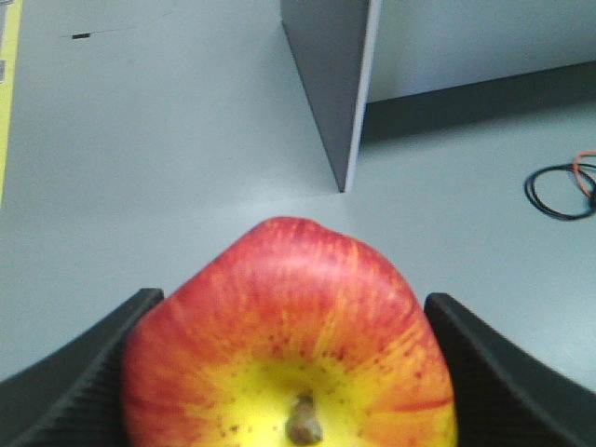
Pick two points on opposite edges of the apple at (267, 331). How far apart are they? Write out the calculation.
True size ≈ 6.3 cm
Edge pixels: (131, 331), (431, 331)
Apparent size = 431 − 131 = 300 px
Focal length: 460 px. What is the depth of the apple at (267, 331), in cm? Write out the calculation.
Distance = focal length × true size ÷ apparent size = 460 × 6.3 ÷ 300 = 9.7 cm
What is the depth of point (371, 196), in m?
1.292
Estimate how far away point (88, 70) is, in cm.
156.8
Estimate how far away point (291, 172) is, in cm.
133.5
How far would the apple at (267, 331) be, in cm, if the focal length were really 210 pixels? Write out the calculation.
Distance = focal length × true size ÷ apparent size = 210 × 6.3 ÷ 300 = 4.4 cm
